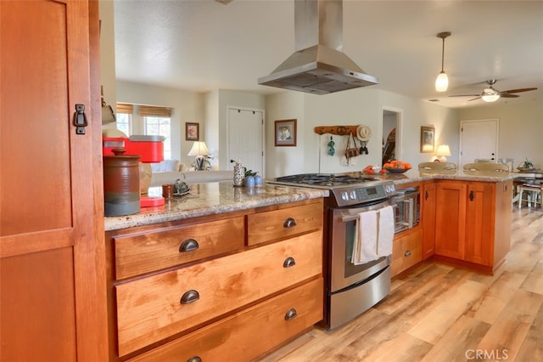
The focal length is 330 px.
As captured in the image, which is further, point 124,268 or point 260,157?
point 260,157

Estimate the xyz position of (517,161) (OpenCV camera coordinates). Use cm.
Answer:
(625, -48, 832)

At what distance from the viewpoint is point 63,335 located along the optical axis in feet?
3.26

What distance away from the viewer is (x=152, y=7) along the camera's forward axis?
9.18 feet

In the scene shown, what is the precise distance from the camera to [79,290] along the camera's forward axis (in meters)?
1.01

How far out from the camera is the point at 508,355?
5.72ft

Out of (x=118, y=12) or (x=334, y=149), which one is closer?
(x=118, y=12)

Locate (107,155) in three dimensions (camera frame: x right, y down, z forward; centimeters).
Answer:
(-60, -9, 120)

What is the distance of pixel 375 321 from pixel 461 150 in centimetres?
870

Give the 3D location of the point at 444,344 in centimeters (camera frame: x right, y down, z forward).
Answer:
(97, 92, 185)

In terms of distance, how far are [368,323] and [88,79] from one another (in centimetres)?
200

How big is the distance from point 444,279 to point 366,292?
1.09 meters

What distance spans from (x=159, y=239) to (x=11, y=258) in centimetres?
44

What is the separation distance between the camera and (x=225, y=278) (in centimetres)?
144

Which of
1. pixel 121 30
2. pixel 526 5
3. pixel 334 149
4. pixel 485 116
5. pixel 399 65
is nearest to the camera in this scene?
pixel 526 5

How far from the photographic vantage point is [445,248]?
311 cm

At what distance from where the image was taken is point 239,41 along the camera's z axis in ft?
12.1

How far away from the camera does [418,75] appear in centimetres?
519

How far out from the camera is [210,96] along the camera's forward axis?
6.80 m

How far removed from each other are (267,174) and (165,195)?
5.74 metres

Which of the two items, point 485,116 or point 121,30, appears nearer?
point 121,30

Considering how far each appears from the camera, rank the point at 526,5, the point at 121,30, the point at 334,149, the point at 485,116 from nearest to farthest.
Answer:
1. the point at 526,5
2. the point at 121,30
3. the point at 334,149
4. the point at 485,116

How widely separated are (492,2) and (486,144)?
730cm
